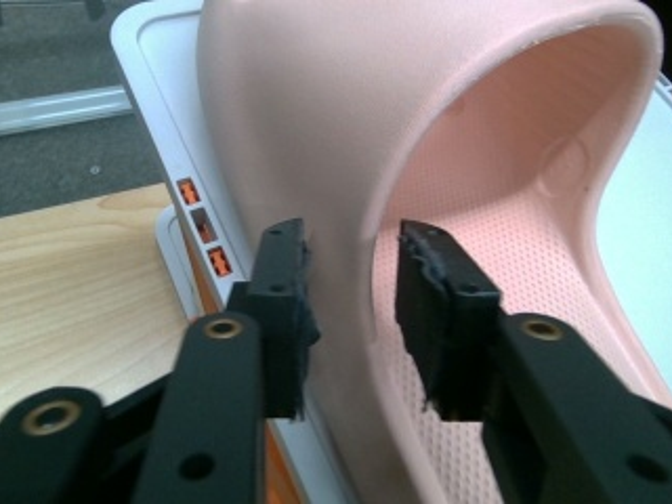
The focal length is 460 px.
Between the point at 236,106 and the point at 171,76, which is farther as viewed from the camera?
the point at 171,76

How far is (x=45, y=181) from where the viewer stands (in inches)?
38.84

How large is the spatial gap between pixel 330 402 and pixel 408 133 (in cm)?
7.0

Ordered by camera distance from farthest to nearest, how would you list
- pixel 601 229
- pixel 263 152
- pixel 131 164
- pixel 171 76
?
pixel 131 164
pixel 601 229
pixel 171 76
pixel 263 152

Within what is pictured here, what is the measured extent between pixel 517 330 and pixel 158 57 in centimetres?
15.7

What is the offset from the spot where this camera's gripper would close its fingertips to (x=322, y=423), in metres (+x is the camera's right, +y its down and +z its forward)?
(-0.007, 0.046, 0.015)

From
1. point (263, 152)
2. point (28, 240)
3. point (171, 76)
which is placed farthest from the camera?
point (28, 240)

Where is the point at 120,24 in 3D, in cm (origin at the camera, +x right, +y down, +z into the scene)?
(-8.1, -8.6, 16.6)

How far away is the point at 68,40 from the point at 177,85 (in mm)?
1282

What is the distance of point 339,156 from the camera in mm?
100

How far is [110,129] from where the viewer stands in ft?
3.548

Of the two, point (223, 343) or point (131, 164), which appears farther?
point (131, 164)

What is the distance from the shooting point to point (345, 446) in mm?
125

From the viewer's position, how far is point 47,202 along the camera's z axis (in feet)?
3.179

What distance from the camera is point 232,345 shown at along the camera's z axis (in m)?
0.067

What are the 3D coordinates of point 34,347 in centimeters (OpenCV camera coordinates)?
(-18.4, 5.9, 26.6)

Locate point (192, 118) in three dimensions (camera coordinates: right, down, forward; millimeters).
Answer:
(-51, -47, 159)

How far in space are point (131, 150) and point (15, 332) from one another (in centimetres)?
91.4

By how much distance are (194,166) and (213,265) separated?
0.121 feet

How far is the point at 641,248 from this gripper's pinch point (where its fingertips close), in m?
0.140

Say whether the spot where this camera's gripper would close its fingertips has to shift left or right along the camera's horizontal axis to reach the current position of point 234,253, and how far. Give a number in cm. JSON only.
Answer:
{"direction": "left", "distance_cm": 3.4}

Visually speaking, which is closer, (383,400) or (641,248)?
(383,400)

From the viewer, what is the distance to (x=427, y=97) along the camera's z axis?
0.092m

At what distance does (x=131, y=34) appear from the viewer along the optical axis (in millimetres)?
166

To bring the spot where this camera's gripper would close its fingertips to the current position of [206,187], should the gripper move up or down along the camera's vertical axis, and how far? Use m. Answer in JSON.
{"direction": "up", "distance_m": 0.023}

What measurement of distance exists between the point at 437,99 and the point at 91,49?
135.6 cm

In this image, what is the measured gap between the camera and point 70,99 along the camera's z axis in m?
1.080
